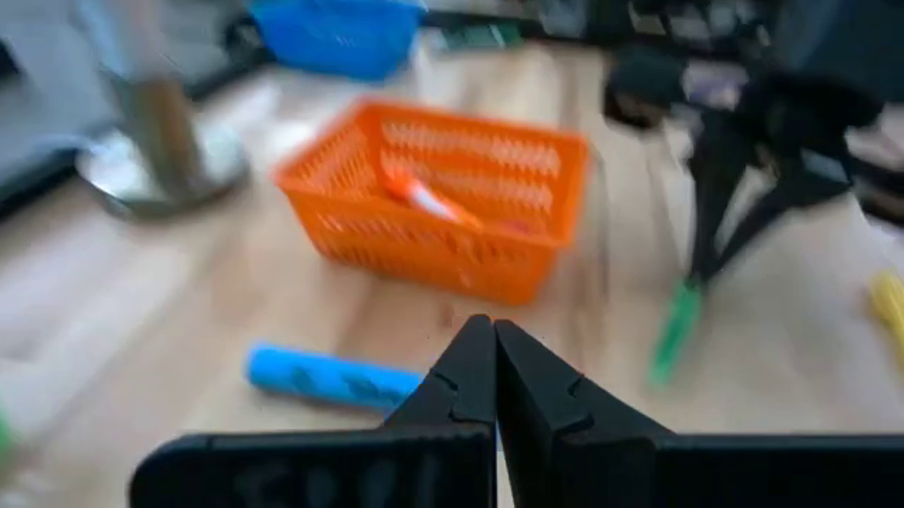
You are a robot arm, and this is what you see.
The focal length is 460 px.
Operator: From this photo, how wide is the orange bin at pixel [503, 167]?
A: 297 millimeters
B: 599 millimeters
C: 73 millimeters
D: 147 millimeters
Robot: D
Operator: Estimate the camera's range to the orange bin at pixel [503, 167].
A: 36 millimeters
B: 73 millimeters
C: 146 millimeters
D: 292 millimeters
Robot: D
